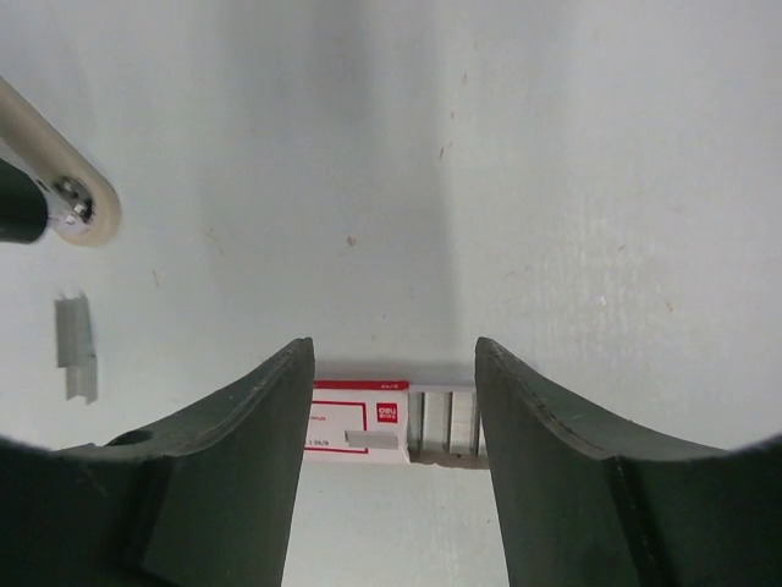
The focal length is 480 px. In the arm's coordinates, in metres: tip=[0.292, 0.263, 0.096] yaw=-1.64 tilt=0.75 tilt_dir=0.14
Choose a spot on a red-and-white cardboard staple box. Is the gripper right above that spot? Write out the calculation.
Red-and-white cardboard staple box: pixel (358, 435)
Spot straight below the gripper: (424, 310)
Offset right in the picture: about -0.031 m
Offset up in the picture: about -0.060 m
Picture right, in the arm's axes = (cos(yaw), sin(yaw)) = (cos(-1.64), sin(-1.64)) = (-0.069, -0.998)
Picture up, in the arm's axes = (-sin(yaw), cos(yaw)) = (0.998, -0.069)
Move = offset right * picture right + offset up * picture up = -0.031 * (-0.069, -0.998) + (-0.060) * (0.998, -0.069) = (-0.058, 0.035) m
Target = tip + move = (0.292, 0.263) + (-0.058, 0.035) = (0.234, 0.298) m
Distance to move = sqrt((-0.058)^2 + 0.035^2) = 0.068 m
Lined up (within 0.02 m)? 0.068 >= 0.02, so no
